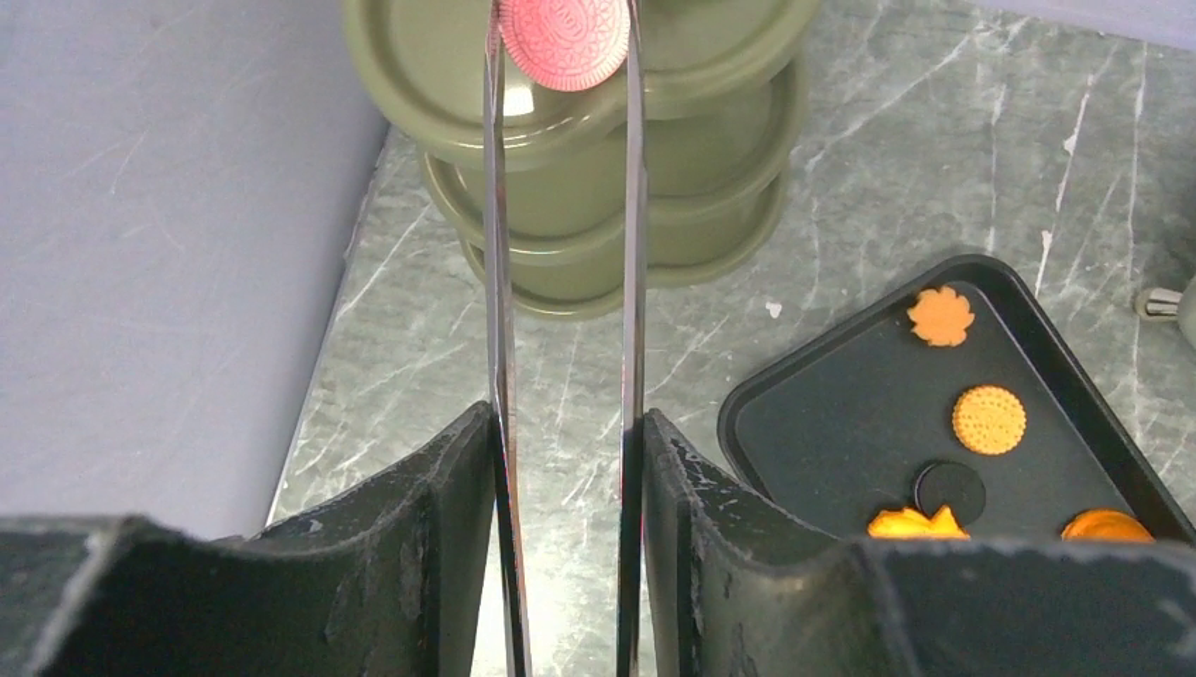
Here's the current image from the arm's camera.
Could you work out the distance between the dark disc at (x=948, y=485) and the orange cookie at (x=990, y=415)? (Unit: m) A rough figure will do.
0.06 metres
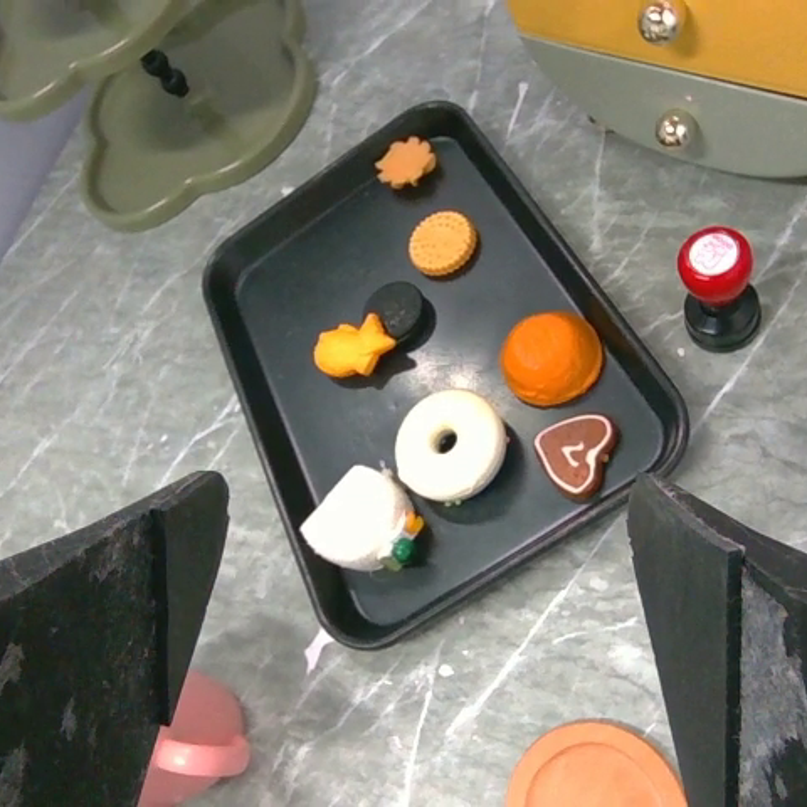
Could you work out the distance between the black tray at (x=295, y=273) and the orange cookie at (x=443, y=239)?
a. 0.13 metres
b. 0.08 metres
a. 0.13 metres
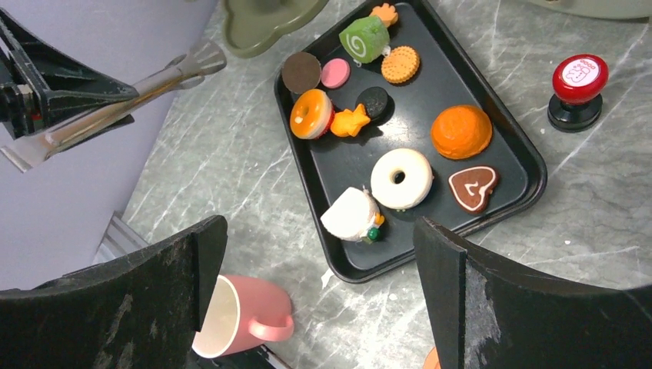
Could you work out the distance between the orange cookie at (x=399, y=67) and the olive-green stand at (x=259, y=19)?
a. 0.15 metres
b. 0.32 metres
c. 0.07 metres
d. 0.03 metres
b. 0.32 metres
